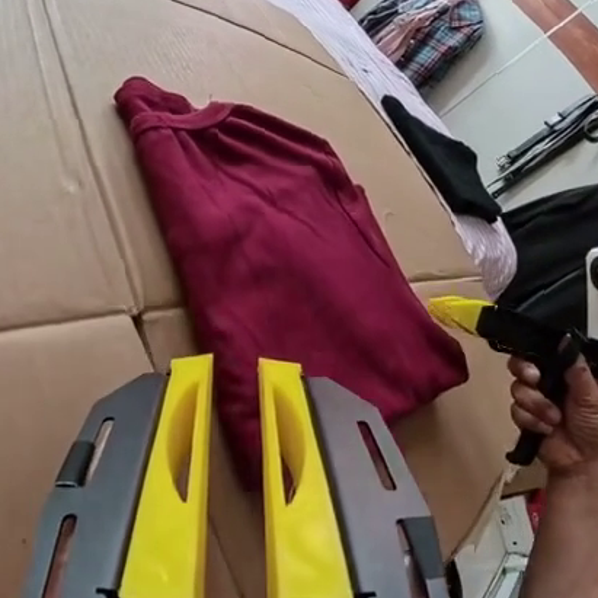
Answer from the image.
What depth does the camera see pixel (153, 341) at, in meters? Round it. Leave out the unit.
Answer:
0.3
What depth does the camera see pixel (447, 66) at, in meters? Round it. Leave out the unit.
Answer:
2.5
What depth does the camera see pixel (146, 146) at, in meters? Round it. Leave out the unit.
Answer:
0.3
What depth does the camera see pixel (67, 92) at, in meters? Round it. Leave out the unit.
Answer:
0.3
